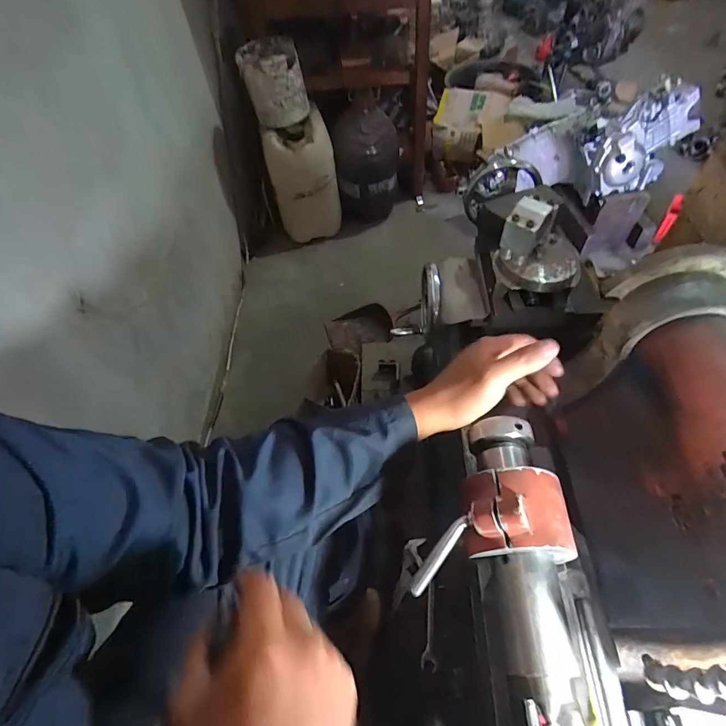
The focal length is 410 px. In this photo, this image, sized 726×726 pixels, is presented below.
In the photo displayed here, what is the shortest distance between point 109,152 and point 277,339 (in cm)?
77.9

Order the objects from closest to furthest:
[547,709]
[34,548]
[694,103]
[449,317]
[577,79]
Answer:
[34,548] → [547,709] → [449,317] → [694,103] → [577,79]

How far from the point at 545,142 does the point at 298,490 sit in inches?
67.21

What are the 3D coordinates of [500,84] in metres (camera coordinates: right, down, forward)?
(0.683, -1.372, 2.034)

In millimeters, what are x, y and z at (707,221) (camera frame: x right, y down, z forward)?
(605, -246, 713)

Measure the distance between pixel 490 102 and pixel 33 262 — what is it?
1.87m

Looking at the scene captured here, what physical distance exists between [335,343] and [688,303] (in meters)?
1.17

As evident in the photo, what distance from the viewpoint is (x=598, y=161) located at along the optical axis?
4.611 feet

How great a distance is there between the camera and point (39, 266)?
25.97 inches

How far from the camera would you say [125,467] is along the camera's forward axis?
0.30 m

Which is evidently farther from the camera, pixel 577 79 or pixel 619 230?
pixel 577 79

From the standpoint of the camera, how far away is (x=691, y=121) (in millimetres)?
1383

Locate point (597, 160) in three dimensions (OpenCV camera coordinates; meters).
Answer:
(0.805, -0.693, 1.406)

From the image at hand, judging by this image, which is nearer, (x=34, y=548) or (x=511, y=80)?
(x=34, y=548)

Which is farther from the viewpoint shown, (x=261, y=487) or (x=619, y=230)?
(x=619, y=230)

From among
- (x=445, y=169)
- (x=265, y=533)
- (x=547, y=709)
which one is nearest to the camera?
(x=547, y=709)

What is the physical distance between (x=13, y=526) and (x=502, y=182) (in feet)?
2.59

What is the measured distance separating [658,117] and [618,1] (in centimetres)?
86.9

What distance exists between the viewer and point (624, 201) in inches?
58.23

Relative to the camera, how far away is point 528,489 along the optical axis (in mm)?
314

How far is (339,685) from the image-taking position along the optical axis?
9.26 inches

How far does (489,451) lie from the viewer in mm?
361

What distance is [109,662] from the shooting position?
0.36 m
